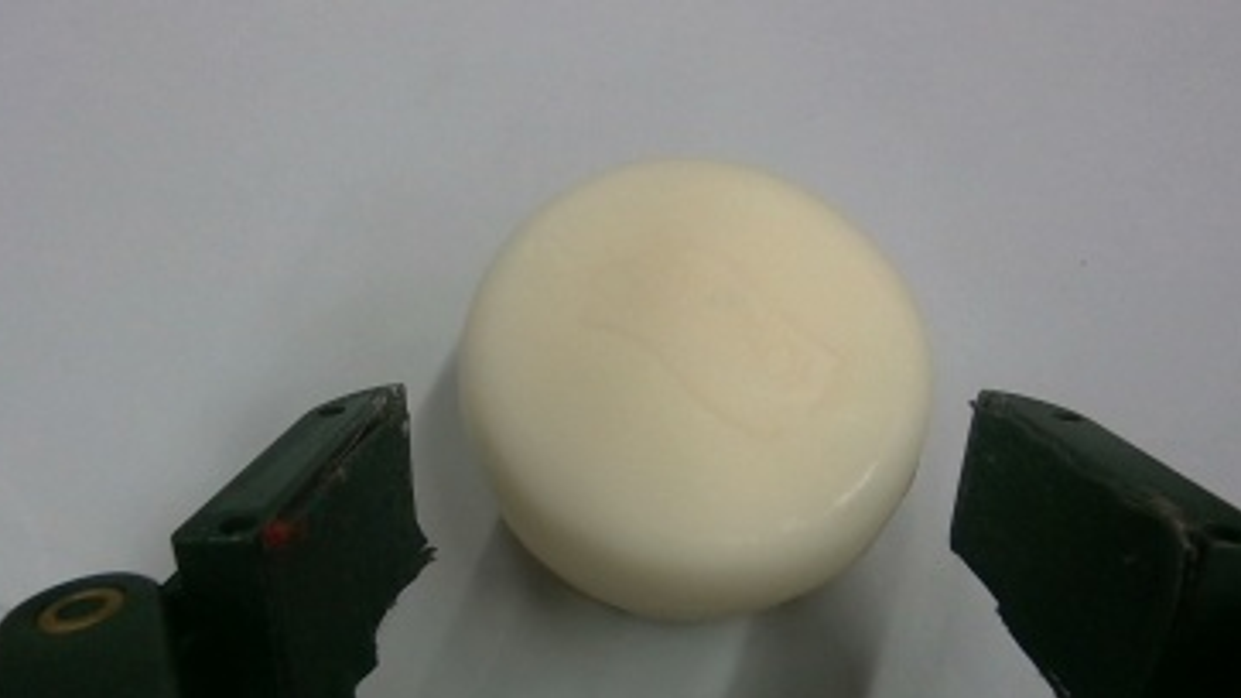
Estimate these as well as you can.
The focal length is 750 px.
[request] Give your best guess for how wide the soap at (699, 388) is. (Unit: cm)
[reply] 6.2 centimetres wide.
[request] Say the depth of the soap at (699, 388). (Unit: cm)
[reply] Maybe 9.5 centimetres.
